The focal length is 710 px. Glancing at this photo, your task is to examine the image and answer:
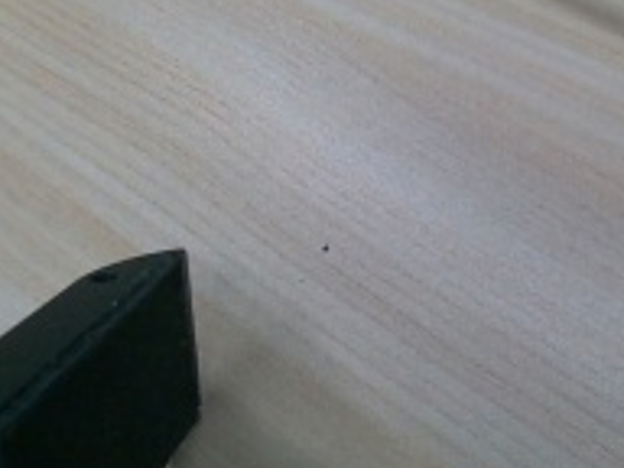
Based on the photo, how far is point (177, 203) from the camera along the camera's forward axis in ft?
0.389

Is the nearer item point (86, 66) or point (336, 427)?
point (336, 427)

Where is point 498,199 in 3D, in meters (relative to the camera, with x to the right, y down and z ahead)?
(0.029, -0.005, 0.108)

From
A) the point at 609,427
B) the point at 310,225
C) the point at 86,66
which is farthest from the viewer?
the point at 86,66

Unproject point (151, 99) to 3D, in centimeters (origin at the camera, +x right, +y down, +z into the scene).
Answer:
(-2.7, -2.3, 12.9)

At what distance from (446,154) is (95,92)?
0.063 metres

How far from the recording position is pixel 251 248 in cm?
11.2

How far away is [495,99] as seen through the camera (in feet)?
0.382

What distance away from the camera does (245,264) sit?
0.111m

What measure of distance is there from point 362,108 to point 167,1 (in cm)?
4.6

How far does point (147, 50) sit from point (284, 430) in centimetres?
7.4

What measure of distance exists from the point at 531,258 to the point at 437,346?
2.0 centimetres

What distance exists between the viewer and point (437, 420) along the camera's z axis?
9.5 centimetres

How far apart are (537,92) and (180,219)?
2.46 inches

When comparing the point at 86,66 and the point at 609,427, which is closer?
the point at 609,427

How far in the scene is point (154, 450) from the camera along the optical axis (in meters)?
0.079

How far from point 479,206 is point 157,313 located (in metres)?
0.053

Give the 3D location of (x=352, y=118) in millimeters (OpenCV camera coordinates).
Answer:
(7, -19, 120)

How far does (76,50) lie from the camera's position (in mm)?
137

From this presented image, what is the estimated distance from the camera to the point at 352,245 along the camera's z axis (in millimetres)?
109

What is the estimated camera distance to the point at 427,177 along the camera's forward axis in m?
0.112

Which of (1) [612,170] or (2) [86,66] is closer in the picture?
(1) [612,170]

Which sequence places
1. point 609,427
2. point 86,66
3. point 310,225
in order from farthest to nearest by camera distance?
1. point 86,66
2. point 310,225
3. point 609,427
